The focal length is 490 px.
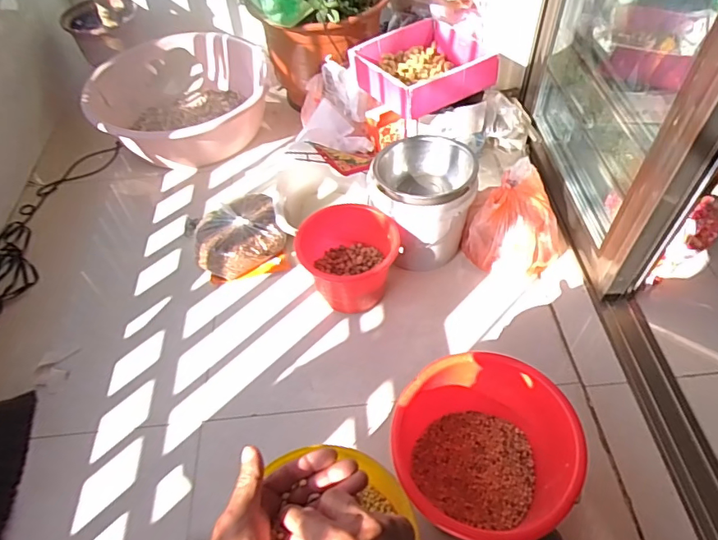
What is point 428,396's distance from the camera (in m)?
0.81

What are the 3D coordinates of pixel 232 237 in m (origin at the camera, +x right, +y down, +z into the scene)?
(-0.304, -0.079, 1.196)

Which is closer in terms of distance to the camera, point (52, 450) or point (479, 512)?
point (479, 512)

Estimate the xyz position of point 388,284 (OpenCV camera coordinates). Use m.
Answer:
(0.068, 0.035, 1.147)

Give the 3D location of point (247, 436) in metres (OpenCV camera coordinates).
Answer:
(-0.222, 0.332, 0.989)

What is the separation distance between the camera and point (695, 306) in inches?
43.95

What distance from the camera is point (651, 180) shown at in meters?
0.88

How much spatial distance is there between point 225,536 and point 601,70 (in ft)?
3.81

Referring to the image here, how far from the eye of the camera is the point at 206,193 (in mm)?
1381

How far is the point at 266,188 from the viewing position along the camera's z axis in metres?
1.40

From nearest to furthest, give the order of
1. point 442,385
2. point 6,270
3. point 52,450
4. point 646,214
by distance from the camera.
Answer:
point 442,385 < point 646,214 < point 52,450 < point 6,270

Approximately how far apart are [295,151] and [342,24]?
1.196 ft

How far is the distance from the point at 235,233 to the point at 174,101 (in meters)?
0.76

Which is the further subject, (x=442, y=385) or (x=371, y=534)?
(x=442, y=385)

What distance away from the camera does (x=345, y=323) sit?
3.709 ft

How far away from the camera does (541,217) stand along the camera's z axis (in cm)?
111.2

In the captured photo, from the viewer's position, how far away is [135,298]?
1207 mm

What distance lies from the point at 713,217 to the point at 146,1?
6.289 ft

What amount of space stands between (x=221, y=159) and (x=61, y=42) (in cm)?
66.7

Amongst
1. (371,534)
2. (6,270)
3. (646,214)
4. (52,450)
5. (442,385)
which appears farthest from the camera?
(6,270)

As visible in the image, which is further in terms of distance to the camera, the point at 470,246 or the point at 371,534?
the point at 470,246

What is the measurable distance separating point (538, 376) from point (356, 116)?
2.940ft

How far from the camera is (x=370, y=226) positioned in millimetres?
1176
